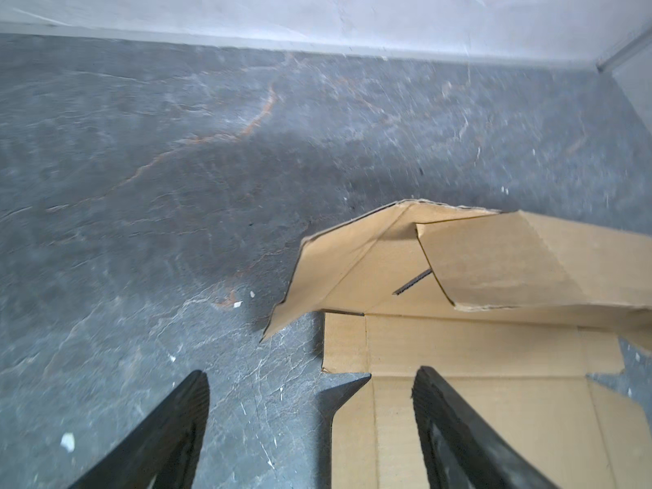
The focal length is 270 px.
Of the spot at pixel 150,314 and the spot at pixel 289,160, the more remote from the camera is the spot at pixel 289,160.
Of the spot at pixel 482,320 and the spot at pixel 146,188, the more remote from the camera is the spot at pixel 482,320.
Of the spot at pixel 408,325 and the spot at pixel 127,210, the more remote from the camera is the spot at pixel 408,325.
